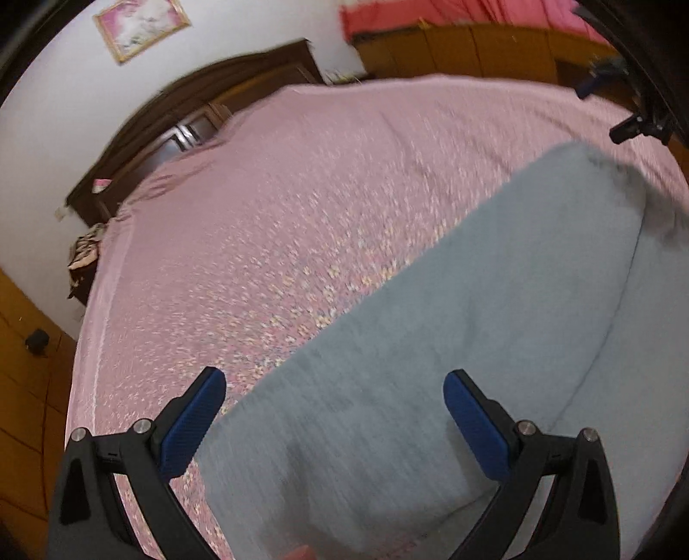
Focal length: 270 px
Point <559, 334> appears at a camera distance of 136mm.
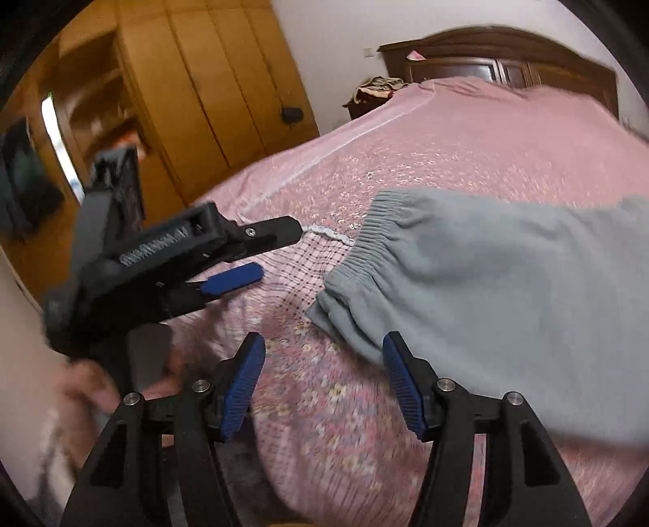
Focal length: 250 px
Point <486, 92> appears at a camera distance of 1031mm.
